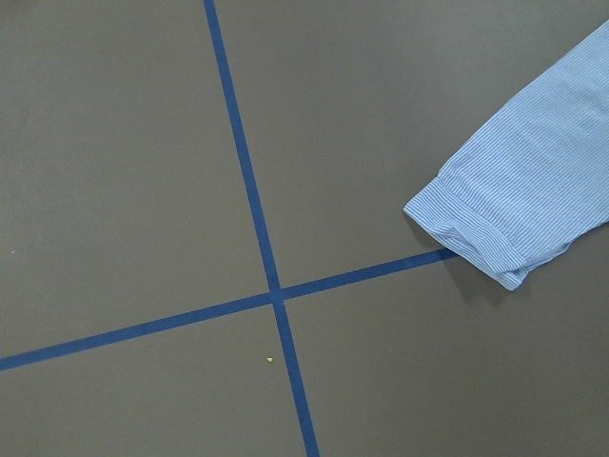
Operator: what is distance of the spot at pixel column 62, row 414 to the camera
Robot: approximately 36.4 cm
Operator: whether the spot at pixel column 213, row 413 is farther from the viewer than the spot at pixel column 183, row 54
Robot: no
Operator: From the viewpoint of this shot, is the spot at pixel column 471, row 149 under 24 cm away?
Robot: no
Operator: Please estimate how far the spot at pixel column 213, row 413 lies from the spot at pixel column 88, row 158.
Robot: approximately 25.4 cm
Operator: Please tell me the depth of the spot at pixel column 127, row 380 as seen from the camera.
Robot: approximately 36.9 cm
